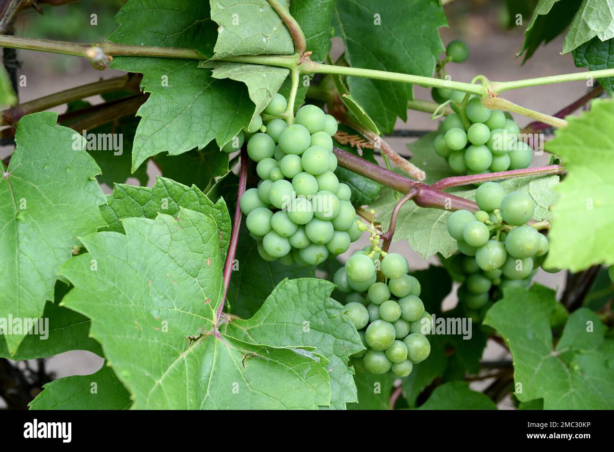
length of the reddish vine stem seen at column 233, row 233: 0.084m
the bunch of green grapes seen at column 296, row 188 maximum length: 0.077m
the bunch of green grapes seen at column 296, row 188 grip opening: 0.047m
